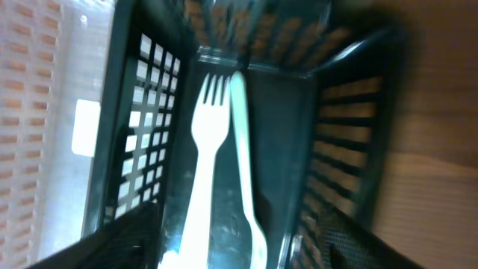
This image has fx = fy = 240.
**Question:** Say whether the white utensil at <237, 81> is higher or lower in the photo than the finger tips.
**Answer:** The white utensil at <237, 81> is higher in the photo.

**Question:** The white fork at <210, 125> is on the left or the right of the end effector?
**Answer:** The answer is left.

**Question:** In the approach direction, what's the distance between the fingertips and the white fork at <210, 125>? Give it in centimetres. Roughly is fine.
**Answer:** Looks like 10cm.

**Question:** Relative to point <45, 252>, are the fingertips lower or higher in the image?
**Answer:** The fingertips are higher in the image.

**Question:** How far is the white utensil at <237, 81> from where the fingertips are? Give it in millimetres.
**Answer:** Roughly 120mm.

